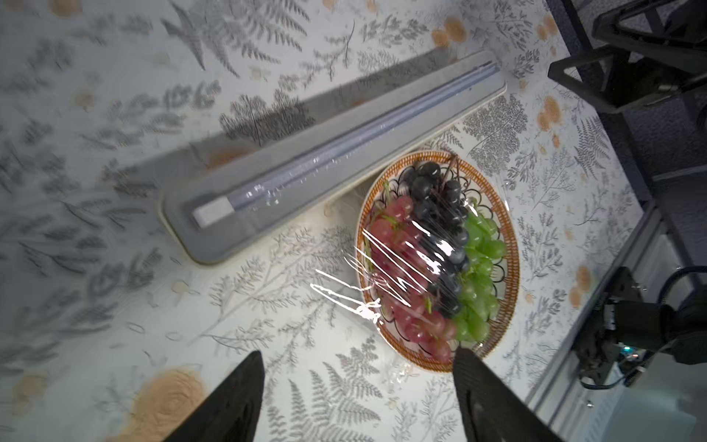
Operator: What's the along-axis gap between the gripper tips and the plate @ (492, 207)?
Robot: Around 0.203m to go.
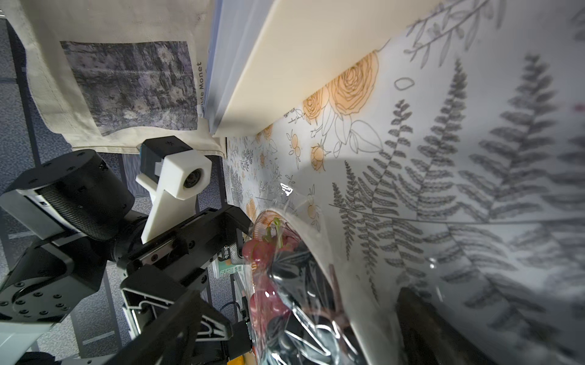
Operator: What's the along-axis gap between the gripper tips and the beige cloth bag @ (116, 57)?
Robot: Around 0.315m to go.
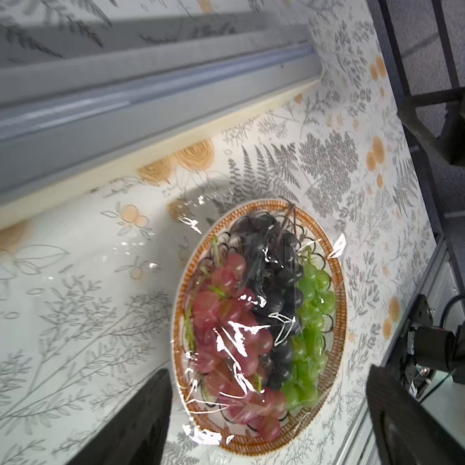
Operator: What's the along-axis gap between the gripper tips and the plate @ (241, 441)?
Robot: Around 0.048m to go.
